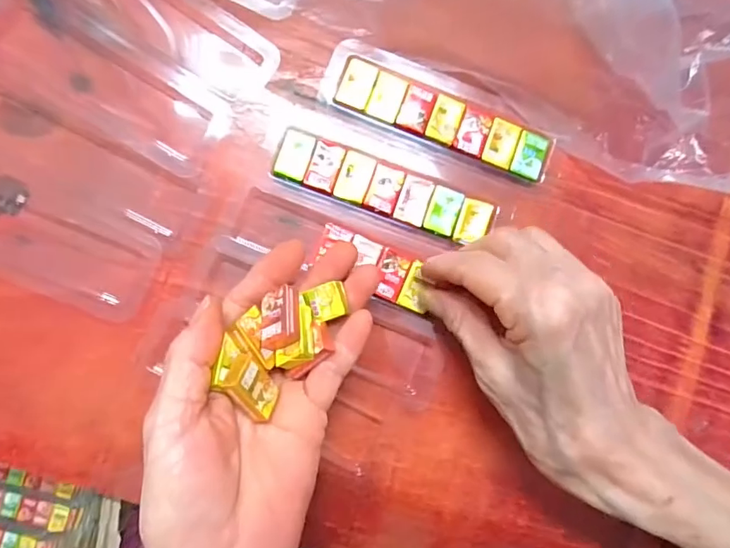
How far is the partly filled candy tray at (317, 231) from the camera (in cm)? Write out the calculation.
Edge pixels: (238, 215), (417, 281)
True span ≈ 10.2 cm
Span in pixels = √((417 − 238)² + (281 − 215)²) = 191 px
Focal length ≈ 490 px
Depth = focal length × true span ÷ span in pixels = 490 × 10.2 ÷ 191 = 26.2 cm
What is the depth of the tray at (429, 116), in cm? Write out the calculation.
Edge pixels: (335, 75), (548, 159)
True span ≈ 12.7 cm
Span in pixels = √((548 − 335)² + (159 − 75)²) = 229 px
Depth = focal length × true span ÷ span in pixels = 490 × 12.7 ÷ 229 = 27.2 cm
